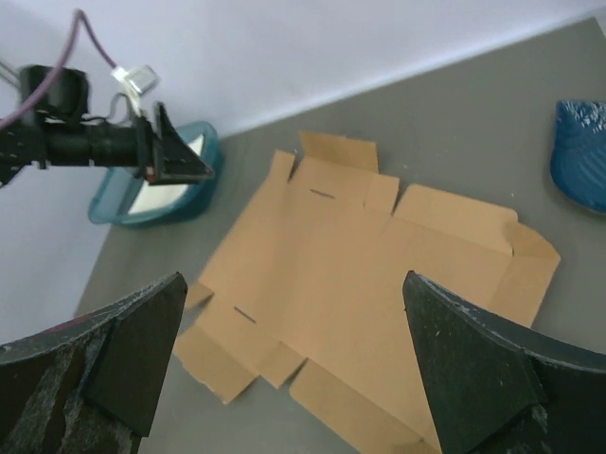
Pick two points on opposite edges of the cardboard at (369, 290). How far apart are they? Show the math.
Real size ≈ 37.6 cm
Opposite edges: (312, 412), (420, 185)
Apparent size = √((420 − 312)² + (412 − 185)²) = 251 px
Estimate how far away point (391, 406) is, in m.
0.454
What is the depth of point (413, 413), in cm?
43.9
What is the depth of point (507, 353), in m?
0.077
